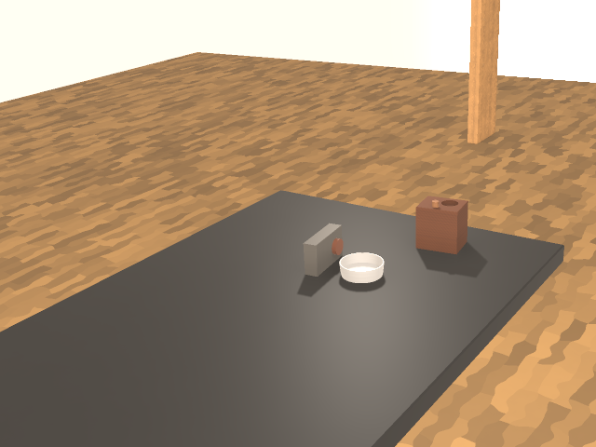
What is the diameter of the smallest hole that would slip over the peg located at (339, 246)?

around 25 millimetres

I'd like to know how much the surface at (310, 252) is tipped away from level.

around 90 deg

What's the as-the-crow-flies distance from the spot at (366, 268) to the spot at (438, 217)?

around 137 millimetres

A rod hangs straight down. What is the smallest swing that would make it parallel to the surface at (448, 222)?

around 0 deg

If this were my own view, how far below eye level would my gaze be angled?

around 22 deg

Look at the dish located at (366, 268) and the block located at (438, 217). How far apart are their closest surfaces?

around 89 millimetres

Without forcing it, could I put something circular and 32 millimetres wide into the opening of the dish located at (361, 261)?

yes

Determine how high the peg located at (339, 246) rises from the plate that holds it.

around 7 millimetres

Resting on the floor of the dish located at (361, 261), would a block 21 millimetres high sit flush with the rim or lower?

no

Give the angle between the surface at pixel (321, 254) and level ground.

around 90 deg

